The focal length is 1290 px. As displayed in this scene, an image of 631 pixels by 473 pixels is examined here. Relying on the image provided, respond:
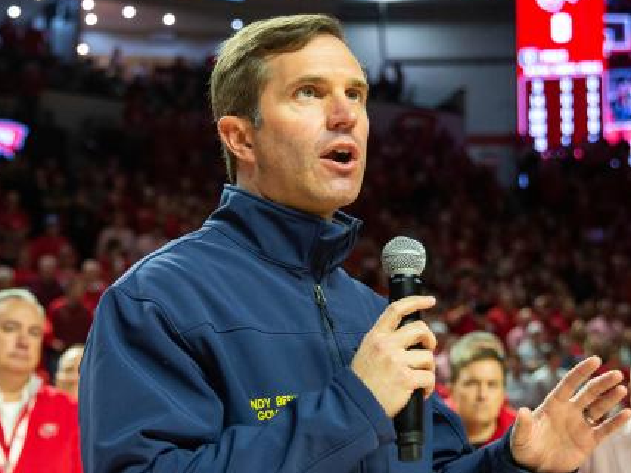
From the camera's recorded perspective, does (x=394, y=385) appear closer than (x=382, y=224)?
Yes

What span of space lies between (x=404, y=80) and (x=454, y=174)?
15.9ft

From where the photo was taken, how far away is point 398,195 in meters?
19.5

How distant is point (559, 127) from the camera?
2068 cm

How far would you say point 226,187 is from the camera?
6.69 feet

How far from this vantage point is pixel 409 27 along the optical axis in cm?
2536

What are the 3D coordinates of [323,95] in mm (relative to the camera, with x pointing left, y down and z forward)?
(-13, -216, 1977)

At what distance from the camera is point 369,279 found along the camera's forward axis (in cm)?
1507

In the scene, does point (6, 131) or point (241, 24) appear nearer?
point (6, 131)

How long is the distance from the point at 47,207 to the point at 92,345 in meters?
14.3

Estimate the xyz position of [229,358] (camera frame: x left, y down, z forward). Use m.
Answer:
(0.12, 0.17, 1.79)

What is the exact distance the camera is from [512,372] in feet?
37.2

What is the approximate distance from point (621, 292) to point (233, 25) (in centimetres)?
1157

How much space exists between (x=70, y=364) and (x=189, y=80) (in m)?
16.0

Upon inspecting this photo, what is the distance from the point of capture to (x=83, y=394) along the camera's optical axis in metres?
1.83

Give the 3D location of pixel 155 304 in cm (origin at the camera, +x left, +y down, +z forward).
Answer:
(22, 9, 179)

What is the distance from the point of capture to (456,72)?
82.0 feet

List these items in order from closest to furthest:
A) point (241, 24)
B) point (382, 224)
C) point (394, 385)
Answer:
point (394, 385), point (382, 224), point (241, 24)

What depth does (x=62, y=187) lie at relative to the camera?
53.3 ft

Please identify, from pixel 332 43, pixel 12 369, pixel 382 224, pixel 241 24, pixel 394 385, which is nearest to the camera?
pixel 394 385

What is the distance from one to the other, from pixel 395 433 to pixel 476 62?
23.6 m

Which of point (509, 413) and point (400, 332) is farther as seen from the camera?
point (509, 413)

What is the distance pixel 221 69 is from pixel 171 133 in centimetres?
1742
